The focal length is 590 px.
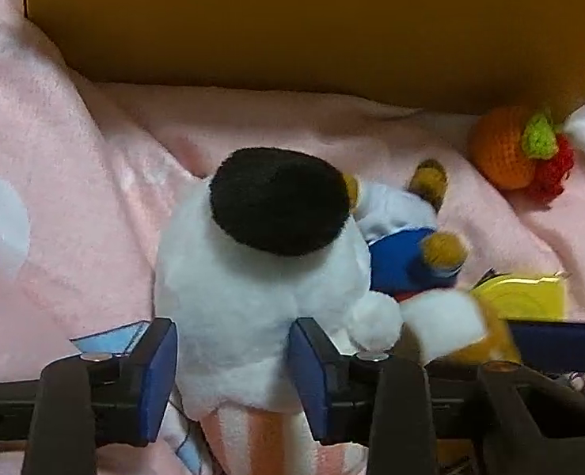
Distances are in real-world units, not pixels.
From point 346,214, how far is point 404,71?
13.2 centimetres

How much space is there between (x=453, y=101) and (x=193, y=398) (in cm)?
20.3

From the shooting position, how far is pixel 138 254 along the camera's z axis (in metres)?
0.197

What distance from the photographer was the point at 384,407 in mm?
89

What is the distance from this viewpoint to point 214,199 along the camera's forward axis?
150 mm

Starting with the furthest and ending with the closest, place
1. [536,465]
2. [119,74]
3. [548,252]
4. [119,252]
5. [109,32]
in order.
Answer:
[548,252], [119,74], [109,32], [119,252], [536,465]

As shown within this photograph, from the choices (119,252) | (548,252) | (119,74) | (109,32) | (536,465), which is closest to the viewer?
(536,465)

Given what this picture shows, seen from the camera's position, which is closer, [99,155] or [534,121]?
[99,155]

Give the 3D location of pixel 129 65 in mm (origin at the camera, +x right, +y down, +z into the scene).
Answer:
(-68, -73, 236)

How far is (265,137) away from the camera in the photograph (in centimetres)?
25.0

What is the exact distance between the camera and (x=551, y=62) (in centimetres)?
26.6

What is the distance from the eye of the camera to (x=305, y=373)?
13.4 cm

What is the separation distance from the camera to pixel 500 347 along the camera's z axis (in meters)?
0.194

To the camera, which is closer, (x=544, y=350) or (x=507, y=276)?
(x=544, y=350)

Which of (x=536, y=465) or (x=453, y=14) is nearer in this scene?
(x=536, y=465)

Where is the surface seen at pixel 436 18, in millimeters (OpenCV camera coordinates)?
(62, -90, 230)

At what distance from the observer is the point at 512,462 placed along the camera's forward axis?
74 millimetres

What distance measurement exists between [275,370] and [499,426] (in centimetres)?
8.5

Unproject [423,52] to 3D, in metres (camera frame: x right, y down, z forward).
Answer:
(0.060, -0.082, 0.252)

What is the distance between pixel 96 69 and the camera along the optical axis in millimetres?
234

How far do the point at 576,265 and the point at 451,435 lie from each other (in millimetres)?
211

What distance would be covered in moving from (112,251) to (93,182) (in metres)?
0.024

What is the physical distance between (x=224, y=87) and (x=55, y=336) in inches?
5.77
